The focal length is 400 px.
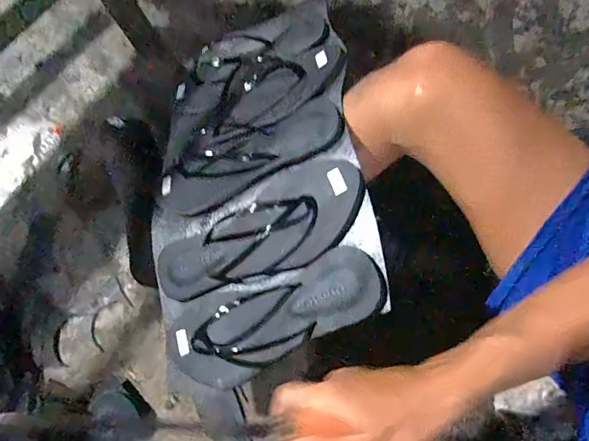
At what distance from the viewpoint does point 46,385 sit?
0.53m

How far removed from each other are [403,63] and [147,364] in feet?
1.58

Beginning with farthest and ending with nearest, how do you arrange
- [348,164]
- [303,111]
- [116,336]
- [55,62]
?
1. [55,62]
2. [116,336]
3. [303,111]
4. [348,164]

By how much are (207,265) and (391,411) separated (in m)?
0.24

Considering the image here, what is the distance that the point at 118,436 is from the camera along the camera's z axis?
49.8cm

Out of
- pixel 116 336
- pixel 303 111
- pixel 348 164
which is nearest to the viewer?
pixel 348 164

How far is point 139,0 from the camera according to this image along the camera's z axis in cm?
65.9

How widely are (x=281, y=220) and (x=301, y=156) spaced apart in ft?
0.23

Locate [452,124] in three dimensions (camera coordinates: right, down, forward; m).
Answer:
(0.150, -0.091, 0.382)

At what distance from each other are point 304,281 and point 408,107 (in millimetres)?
197

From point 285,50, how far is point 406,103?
197 mm

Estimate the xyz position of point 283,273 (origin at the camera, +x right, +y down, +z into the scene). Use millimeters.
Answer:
(-11, 52, 394)

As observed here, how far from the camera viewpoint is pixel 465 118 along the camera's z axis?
0.38 metres

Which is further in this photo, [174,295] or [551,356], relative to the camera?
[174,295]

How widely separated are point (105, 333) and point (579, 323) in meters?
0.54

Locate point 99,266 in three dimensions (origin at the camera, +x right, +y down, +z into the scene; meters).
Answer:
(-0.279, 0.065, 0.574)

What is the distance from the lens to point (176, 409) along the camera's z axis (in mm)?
520

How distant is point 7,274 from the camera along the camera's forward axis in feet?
1.88

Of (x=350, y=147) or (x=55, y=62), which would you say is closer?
(x=350, y=147)

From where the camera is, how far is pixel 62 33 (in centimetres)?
64.5

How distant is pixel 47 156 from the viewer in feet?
2.00

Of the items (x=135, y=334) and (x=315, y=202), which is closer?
(x=315, y=202)

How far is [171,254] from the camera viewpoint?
0.47 meters
